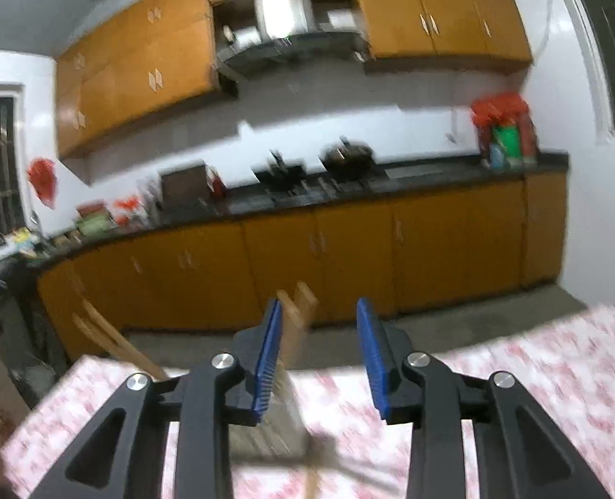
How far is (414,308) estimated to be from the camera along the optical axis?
1.550 m

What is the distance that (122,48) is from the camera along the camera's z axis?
4.506ft

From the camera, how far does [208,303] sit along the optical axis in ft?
5.458

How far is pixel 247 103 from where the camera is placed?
71.62 inches

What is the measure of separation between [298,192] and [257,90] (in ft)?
2.855

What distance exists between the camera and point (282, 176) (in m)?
1.565

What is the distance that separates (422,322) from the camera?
150.9cm

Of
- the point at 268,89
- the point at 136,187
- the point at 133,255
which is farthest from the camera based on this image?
the point at 136,187

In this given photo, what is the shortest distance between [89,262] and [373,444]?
2.010 meters

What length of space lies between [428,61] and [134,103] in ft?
6.321

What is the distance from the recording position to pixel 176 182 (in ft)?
6.508

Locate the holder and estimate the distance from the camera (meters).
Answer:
[274, 428], 0.270 meters

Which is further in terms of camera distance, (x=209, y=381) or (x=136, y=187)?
(x=136, y=187)

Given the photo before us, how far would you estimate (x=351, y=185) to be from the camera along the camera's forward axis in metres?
1.511

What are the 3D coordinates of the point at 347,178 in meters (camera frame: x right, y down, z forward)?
(0.225, -0.400, 1.604)

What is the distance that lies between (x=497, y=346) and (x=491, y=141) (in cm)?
172.2

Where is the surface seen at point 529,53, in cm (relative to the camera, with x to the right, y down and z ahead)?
(143.8, -126.6, 112.7)

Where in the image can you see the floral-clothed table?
(581,380)

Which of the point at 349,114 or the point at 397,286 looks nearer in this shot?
the point at 397,286
